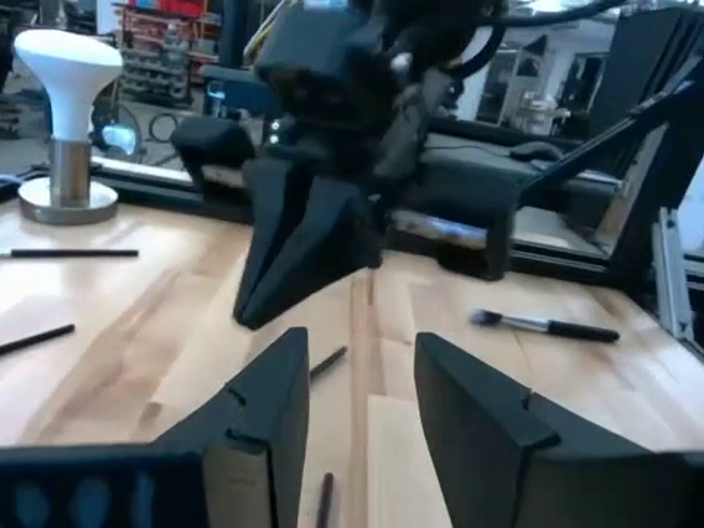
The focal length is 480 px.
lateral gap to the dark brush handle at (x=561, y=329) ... Right 0.209 metres
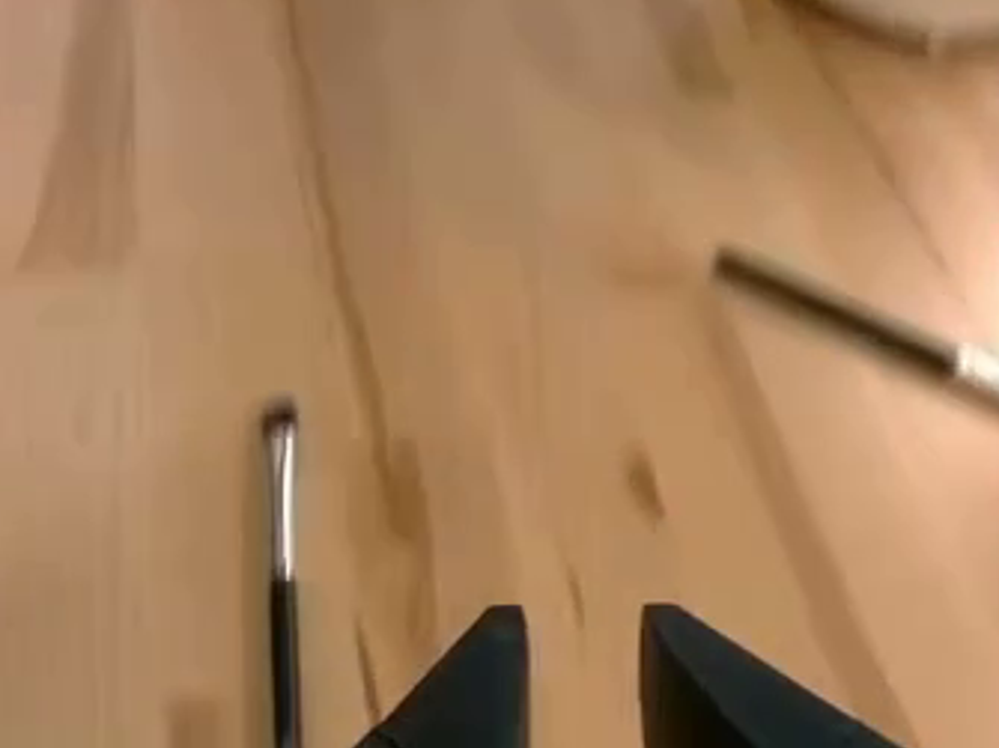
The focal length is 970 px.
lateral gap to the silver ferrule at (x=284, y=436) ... Left 0.069 metres
